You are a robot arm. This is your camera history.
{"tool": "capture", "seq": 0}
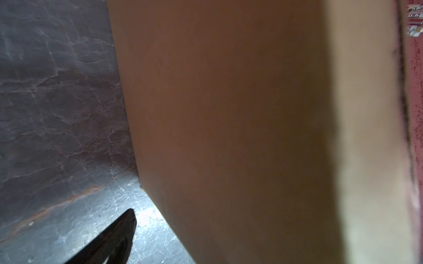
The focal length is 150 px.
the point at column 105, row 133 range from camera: 0.138 meters
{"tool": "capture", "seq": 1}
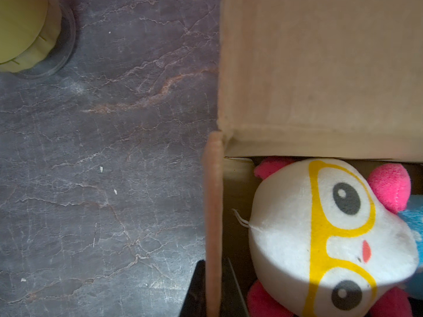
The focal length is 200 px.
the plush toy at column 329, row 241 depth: 0.130 meters
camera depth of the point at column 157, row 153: 0.228 meters
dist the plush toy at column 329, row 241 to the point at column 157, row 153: 0.180 meters
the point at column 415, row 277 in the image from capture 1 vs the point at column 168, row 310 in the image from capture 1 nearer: the point at column 415, row 277 in the image from capture 1
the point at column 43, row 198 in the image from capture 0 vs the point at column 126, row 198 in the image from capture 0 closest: the point at column 43, row 198 in the image from capture 0
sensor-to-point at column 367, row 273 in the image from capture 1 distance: 0.129 meters
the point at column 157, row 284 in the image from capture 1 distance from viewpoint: 0.222 meters
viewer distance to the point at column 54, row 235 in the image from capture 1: 0.226 meters
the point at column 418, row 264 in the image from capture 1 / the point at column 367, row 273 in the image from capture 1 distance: 0.052 meters
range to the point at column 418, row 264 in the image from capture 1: 0.144 meters
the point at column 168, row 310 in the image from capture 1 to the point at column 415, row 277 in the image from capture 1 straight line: 0.225 meters
